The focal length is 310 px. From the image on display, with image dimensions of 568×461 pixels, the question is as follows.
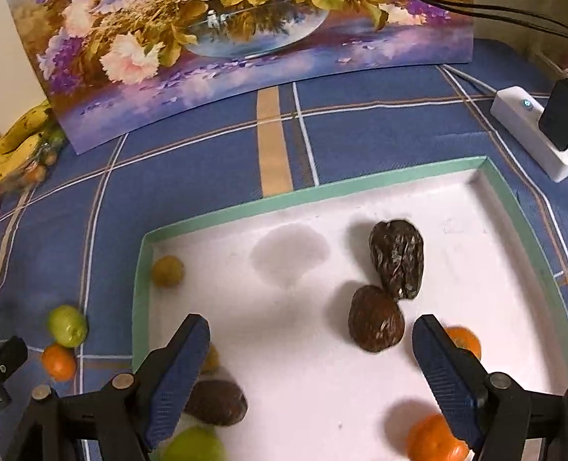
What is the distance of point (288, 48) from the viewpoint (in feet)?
1.035

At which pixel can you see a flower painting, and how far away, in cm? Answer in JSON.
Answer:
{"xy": [235, 2], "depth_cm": 27.0}

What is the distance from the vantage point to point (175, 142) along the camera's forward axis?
13.02 inches

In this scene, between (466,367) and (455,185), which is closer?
(466,367)

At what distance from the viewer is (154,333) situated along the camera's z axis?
0.211 m

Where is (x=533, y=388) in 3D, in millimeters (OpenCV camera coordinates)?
(168, 109, 138)

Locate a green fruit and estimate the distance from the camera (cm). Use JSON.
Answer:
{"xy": [190, 460], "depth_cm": 13.9}

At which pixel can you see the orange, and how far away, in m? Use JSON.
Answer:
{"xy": [58, 362], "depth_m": 0.195}

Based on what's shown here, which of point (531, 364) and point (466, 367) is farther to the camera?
point (531, 364)

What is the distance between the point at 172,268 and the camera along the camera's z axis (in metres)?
0.223

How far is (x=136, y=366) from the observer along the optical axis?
0.181m

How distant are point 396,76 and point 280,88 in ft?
0.468

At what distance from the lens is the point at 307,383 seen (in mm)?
180

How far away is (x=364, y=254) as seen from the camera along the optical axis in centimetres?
21.7

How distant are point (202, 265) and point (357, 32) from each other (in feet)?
1.006

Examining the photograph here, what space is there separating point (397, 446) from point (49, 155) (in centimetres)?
56.7

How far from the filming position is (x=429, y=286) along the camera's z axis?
19.5cm

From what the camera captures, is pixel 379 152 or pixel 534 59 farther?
pixel 534 59

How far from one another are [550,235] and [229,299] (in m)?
0.269

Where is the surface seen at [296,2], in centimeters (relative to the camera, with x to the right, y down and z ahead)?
(0.8, -25.4, 27.5)
